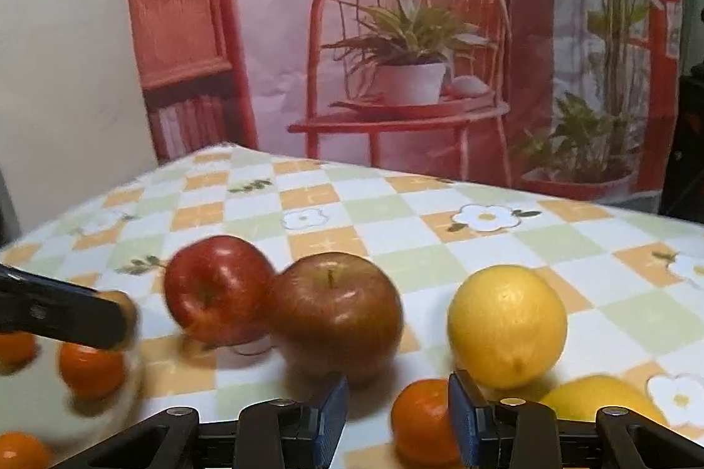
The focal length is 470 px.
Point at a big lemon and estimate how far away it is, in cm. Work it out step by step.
Pixel: (508, 321)
Endpoints: (462, 284), (548, 369)
Size in pixels = sqrt((548 - 462)^2 + (369 - 284)^2) = 121 px
True size: about 5.4 cm
Distance from the camera = focal length * true size / size in pixels = 470 * 5.4 / 121 = 21.0 cm
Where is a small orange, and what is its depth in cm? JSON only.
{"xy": [420, 426], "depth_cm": 17.3}
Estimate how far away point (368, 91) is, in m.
0.868
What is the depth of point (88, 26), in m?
0.873
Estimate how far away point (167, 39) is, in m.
0.712
